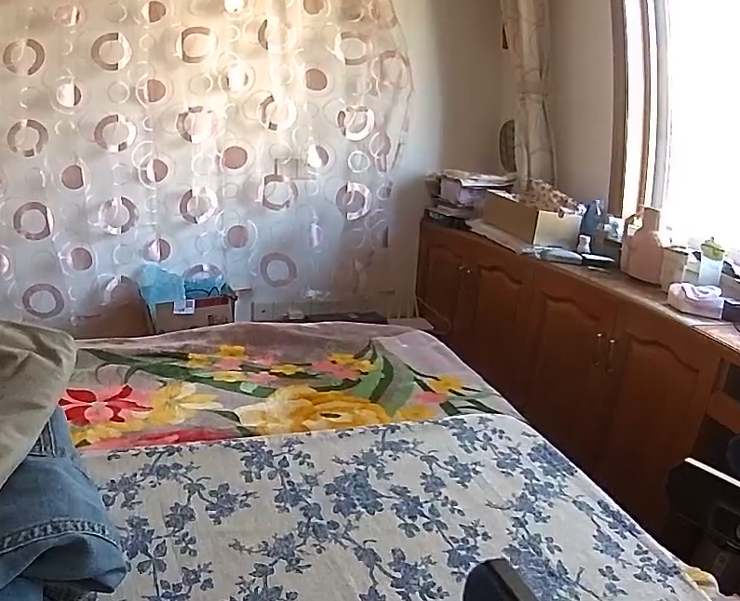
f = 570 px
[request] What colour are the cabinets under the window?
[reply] Reddish brown
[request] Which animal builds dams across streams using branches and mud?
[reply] The beaver
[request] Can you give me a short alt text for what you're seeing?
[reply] A sunlit bedroom with a flower-patterned bed beside a long, cluttered wooden cabinet.
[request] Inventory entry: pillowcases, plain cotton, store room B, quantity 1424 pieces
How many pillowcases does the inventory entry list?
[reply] The entry lists 1424 pillowcases.
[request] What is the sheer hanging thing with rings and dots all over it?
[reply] A curtain
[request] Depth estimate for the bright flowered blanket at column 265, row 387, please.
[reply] 128 centimeters
